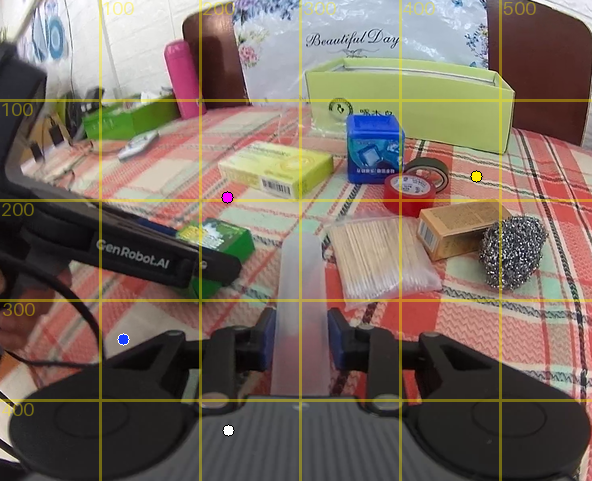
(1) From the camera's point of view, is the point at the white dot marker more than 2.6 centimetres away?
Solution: Yes
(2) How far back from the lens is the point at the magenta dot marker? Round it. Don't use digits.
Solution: Thirty-one centimetres
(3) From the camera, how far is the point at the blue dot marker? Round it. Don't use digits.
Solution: Eighteen centimetres
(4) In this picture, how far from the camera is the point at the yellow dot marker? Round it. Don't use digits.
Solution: Twenty-eight centimetres
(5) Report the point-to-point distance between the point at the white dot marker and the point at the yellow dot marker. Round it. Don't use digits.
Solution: Thirty-three centimetres
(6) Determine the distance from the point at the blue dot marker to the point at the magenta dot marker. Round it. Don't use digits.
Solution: Eighteen centimetres
